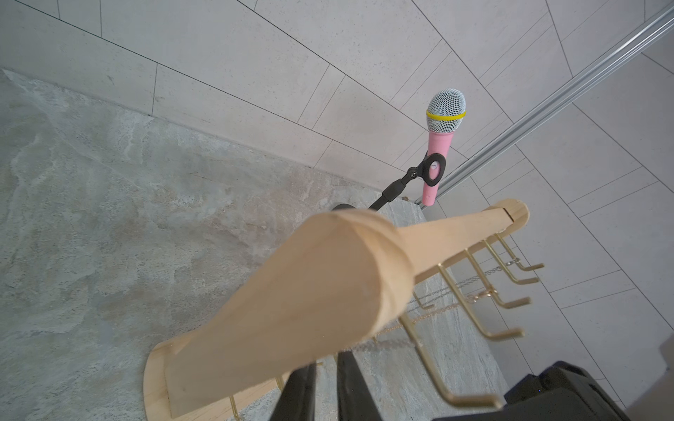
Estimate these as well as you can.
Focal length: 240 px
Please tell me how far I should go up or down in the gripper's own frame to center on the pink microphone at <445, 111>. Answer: The gripper's vertical error to the pink microphone at <445, 111>, expressed in its own frame, is 0.067 metres up.
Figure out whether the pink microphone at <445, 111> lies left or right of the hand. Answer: To grasp the pink microphone at <445, 111>, the jaws have to slide right.
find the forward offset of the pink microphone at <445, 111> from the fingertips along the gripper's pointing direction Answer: Ignoring sideways offset, the pink microphone at <445, 111> is ahead of the fingertips along the tool axis by 0.285 metres.
